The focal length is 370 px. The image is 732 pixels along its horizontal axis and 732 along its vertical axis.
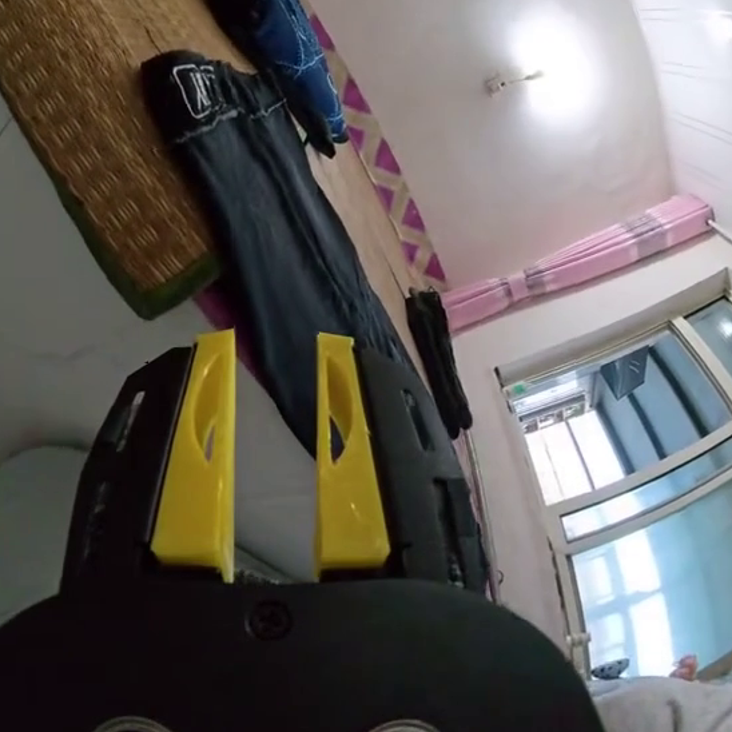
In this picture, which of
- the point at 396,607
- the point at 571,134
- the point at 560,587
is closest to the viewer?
the point at 396,607

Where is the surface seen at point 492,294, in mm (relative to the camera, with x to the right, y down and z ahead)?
(837, -448, 2404)

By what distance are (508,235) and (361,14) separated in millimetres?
1638

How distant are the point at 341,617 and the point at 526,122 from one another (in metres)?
2.56

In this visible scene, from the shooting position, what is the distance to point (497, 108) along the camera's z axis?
1.86 metres

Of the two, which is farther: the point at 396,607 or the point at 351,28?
the point at 351,28

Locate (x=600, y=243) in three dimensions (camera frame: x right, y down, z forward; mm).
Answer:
(1573, -742, 2180)

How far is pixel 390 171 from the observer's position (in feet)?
7.05

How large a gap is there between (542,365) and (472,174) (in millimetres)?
1229

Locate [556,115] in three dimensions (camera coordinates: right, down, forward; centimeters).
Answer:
(123.4, -144.0, 184.7)

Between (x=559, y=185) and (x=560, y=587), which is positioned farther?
(x=559, y=185)

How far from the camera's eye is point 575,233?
7.636 feet

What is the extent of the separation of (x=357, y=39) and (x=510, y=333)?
196.6 cm

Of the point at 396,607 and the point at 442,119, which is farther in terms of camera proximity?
the point at 442,119

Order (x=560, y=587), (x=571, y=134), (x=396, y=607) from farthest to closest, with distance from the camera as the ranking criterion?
1. (x=571, y=134)
2. (x=560, y=587)
3. (x=396, y=607)

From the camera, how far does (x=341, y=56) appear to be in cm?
167.5

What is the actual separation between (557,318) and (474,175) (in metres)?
1.02

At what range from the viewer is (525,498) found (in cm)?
165.9

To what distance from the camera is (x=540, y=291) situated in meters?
2.34

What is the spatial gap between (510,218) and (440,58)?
1.09 meters

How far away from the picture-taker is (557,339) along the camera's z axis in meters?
2.16

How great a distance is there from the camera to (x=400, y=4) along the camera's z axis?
1464 millimetres

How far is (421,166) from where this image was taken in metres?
2.13
